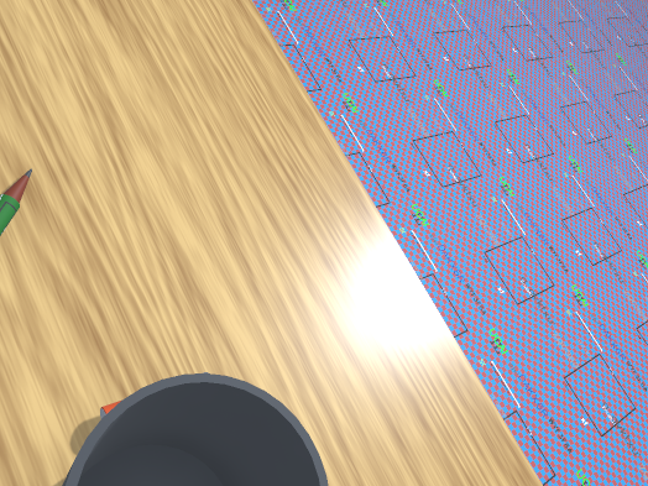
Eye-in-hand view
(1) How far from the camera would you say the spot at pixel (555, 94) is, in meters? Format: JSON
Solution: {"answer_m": 2.287}
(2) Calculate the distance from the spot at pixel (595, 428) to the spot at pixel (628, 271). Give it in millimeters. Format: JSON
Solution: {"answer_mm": 612}
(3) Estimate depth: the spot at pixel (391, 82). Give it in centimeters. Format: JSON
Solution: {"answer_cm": 189.6}
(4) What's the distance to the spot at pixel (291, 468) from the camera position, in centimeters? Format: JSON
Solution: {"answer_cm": 21.4}
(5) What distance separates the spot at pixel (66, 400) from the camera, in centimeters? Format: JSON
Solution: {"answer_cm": 26.5}
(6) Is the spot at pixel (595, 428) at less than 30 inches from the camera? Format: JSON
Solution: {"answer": false}
